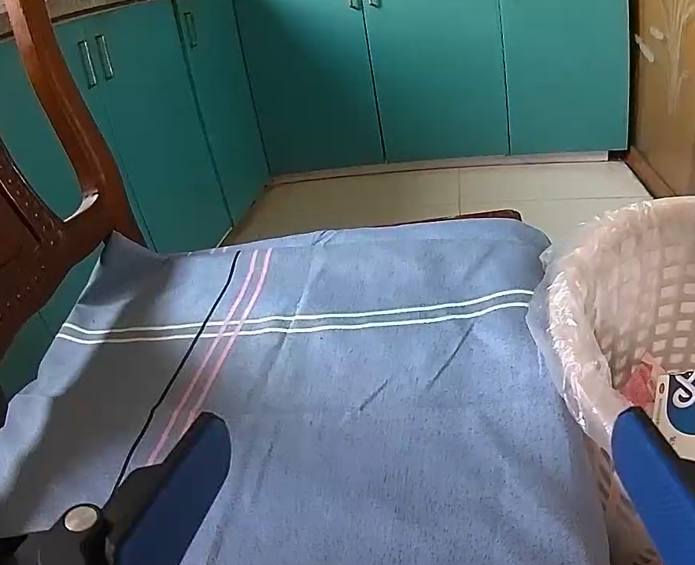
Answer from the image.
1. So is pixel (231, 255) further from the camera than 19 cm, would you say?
Yes
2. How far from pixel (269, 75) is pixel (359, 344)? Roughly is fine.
Approx. 142 cm
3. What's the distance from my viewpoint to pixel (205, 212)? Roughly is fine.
Approx. 130 cm
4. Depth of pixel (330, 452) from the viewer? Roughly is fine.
Approx. 25 cm
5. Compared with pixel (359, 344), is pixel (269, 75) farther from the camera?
Yes
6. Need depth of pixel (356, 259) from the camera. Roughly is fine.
Approx. 40 cm
